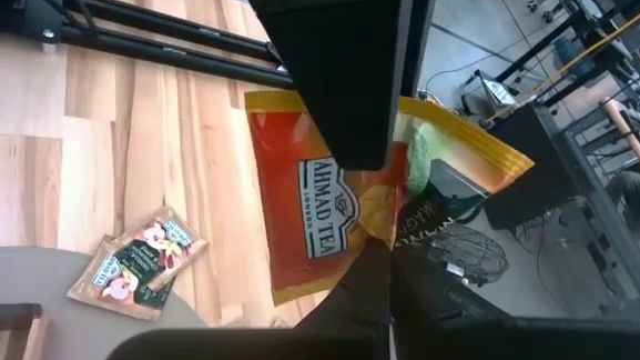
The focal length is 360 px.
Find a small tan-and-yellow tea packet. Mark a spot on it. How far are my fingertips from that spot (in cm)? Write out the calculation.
Where the fingertips would meet: pixel (386, 253), depth ≈ 10.9 cm
Small tan-and-yellow tea packet: pixel (109, 288), depth ≈ 32.4 cm
Forward = object depth - fingertip depth = 32.4 - 10.9 = 21.5 cm
Right of the fingertips ≈ -23.1 cm
Down from the fingertips ≈ 6.9 cm
Distance = √(forward² + right² + down²) = √(21.5² + (-23.1)² + 6.9²) = 32.3 cm
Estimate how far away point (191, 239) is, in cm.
39.1
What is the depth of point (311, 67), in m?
0.07
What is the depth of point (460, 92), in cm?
289.3
